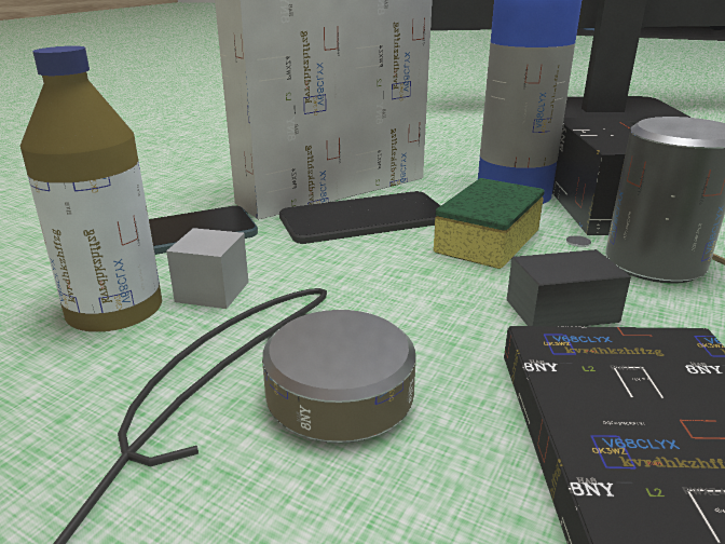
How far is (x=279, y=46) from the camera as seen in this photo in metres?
0.534

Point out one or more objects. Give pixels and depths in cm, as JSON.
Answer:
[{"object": "phone", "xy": [358, 217], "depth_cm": 57.3}, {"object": "can", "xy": [673, 196], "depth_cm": 44.5}]

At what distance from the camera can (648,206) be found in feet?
1.499

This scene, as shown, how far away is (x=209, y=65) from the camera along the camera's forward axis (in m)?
1.446

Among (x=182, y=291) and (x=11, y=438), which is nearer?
(x=11, y=438)

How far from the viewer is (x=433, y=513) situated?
0.921 feet

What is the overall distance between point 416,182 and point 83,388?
432 millimetres

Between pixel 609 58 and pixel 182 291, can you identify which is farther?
pixel 609 58

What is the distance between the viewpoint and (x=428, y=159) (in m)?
0.762

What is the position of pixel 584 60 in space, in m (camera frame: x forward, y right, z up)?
(1.418, 0.501, 0.478)

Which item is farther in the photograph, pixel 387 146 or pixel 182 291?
pixel 387 146

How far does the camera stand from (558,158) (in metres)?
0.631

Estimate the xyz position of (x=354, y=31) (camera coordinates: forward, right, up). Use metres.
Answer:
(0.573, -0.008, 0.225)

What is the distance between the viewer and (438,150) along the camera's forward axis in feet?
2.608

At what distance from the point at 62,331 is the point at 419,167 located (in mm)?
417

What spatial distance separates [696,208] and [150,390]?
0.388 meters

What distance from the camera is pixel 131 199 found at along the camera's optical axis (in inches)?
15.37

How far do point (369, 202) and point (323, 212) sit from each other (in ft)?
0.169
